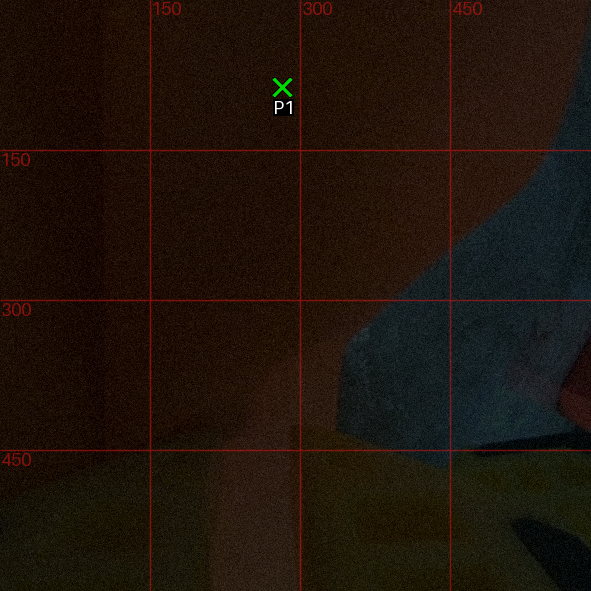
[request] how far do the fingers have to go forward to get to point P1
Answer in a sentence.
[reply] Along the gripper's pointing direction, point P1 lies ahead of the fingertips by 0.7 cm.
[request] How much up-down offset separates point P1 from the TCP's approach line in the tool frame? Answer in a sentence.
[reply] In the gripper frame, the vertical correction needed to align with point P1 is 5.4 cm up.
